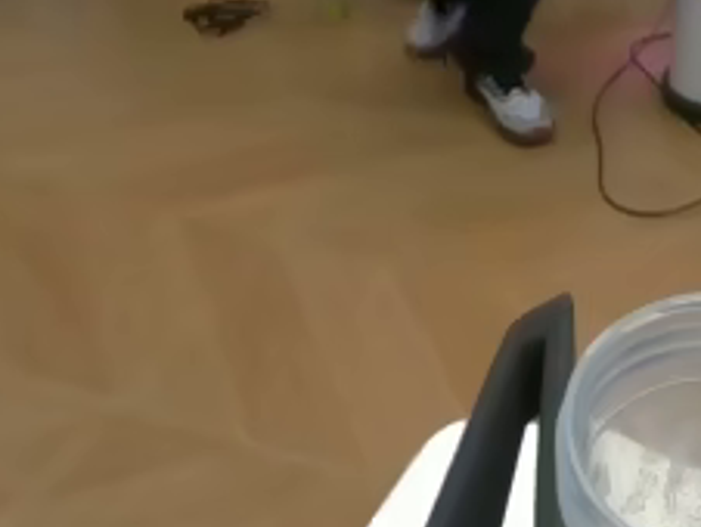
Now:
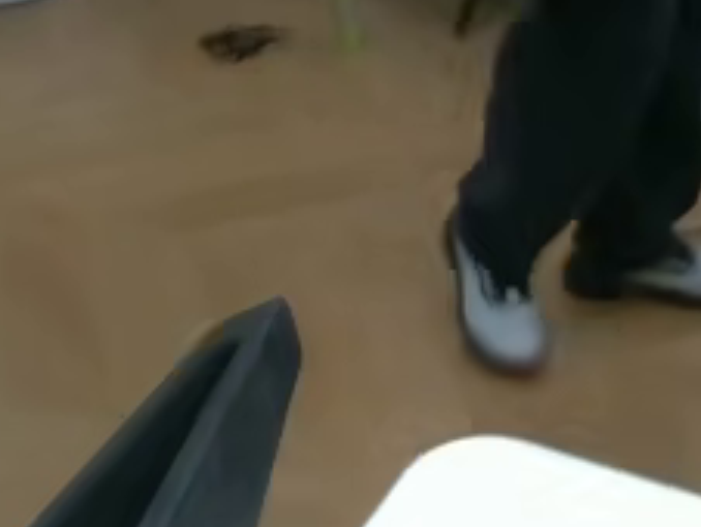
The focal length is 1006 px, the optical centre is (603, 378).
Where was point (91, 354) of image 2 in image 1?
[83, 326]
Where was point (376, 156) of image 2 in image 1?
[360, 133]
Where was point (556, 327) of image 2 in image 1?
hidden
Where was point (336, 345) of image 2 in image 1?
[322, 319]
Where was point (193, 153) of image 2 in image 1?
[179, 127]
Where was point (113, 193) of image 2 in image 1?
[100, 167]
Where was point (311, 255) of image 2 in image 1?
[297, 231]
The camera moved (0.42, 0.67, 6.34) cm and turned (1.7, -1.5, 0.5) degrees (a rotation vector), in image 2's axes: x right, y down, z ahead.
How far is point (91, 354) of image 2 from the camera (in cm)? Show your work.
In image 1: (83, 326)
Lens distortion: small
Corrected for the turn = (83, 326) rotated by (-1.7, 1.5, -0.5) degrees = (116, 361)
Shift in x = 116 - 91 = 25 px
Pixels from centre = 116 - 603 = -487 px
Depth = (focal length * move right - pixels from centre * move ahead) / shift = (1006 * 0.42 - (-487) * 6.34) / 25 = (422.52 - (-3087.58)) / 25 = 3510.1 / 25 = 140.4 cm
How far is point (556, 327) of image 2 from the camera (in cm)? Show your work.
In image 1: hidden, so can't triangulate
Depth by eye ≈ 145.2 cm
